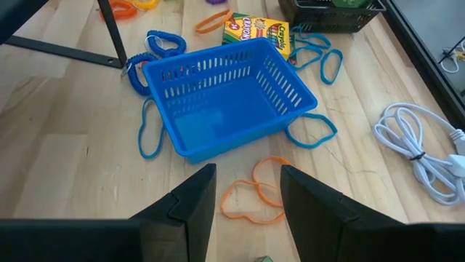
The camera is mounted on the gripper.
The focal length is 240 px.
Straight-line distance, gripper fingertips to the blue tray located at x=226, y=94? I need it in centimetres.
Approximately 20.6 cm
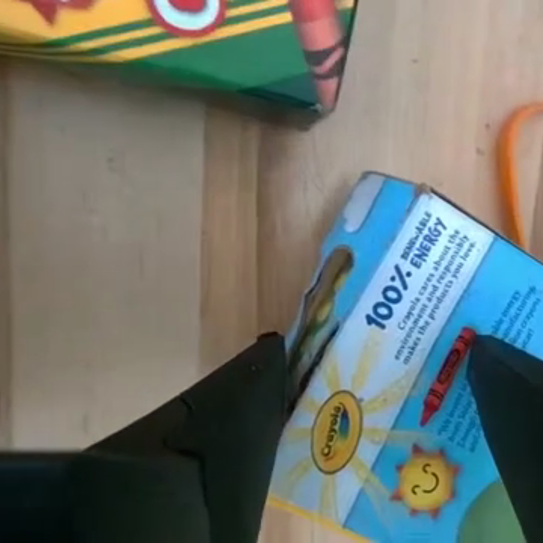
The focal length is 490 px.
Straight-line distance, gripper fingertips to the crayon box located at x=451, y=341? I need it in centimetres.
Approximately 1.6 cm
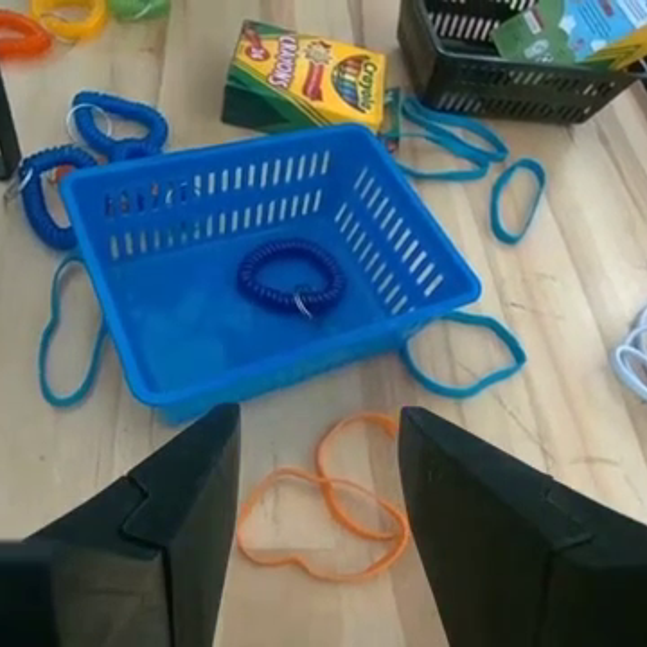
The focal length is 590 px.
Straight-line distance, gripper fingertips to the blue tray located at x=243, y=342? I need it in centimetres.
Approximately 17.2 cm
